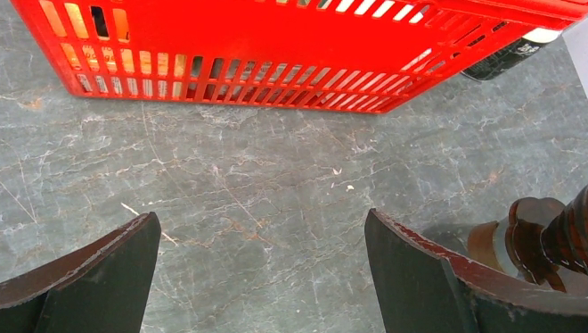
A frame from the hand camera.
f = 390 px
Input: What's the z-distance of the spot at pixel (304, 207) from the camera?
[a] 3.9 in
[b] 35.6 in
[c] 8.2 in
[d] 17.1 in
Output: [d] 17.1 in
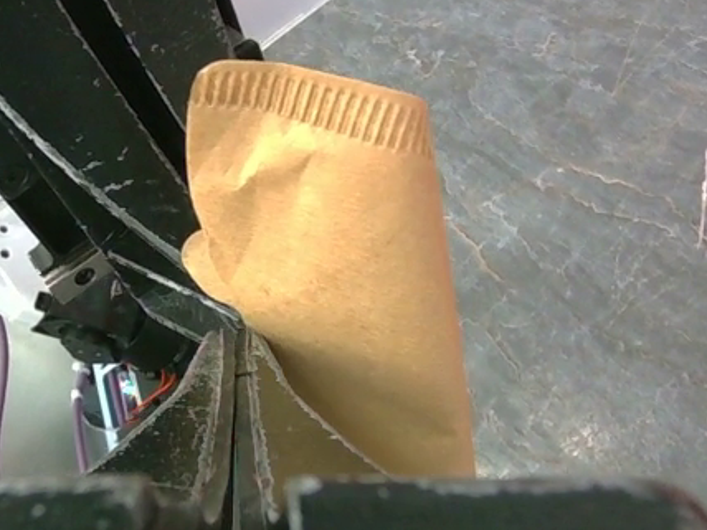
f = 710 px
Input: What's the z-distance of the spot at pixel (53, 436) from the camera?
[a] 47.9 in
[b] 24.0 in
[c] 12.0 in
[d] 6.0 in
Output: [b] 24.0 in
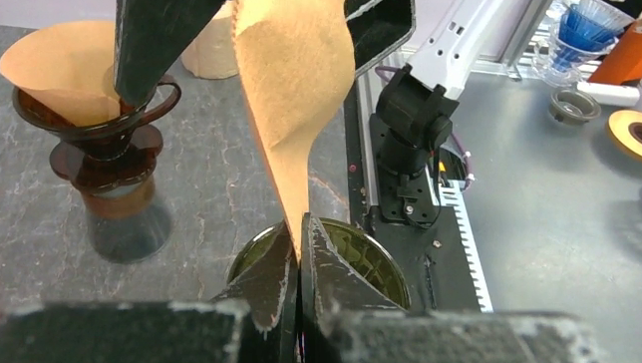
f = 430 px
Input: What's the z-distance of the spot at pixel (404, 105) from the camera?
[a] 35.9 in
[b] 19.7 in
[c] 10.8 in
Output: [b] 19.7 in
